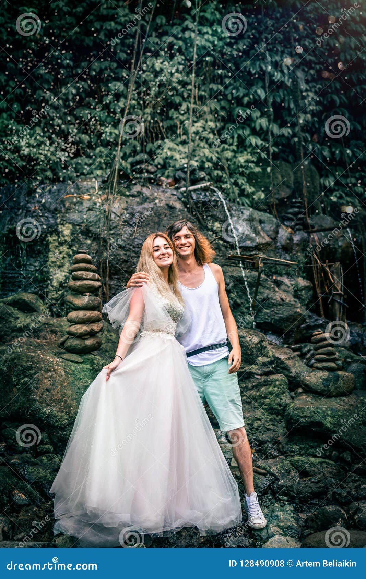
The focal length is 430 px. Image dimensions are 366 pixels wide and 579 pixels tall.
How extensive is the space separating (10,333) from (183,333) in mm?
2951

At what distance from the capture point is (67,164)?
7.86 m

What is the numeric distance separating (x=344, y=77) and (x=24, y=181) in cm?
735

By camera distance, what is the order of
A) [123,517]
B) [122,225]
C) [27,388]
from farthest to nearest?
[122,225] → [27,388] → [123,517]

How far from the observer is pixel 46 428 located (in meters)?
4.22

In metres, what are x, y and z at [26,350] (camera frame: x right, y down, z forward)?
(-1.70, 0.67, 4.63)

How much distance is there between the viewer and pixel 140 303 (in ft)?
11.2

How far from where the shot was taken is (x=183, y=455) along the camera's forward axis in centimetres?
312

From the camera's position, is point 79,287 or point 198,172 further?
point 198,172

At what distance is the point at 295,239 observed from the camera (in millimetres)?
7754

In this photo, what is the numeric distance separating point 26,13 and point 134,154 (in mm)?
3218

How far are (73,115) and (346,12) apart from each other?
253 inches

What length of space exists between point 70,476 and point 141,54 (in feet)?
23.7

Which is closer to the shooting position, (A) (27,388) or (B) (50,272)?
(A) (27,388)

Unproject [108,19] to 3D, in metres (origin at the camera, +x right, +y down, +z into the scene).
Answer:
(-1.54, -5.59, 8.79)

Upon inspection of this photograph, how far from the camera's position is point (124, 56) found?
28.1ft

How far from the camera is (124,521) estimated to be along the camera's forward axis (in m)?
2.87

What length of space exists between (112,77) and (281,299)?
229 inches

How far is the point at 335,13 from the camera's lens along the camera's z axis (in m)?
9.47

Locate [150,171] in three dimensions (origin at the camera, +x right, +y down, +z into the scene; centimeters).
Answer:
(-62, -223, 802)

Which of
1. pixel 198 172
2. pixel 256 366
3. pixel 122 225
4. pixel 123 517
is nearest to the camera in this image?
pixel 123 517

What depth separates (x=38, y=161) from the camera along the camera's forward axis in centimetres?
777

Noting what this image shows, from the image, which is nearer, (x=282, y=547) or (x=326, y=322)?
(x=282, y=547)
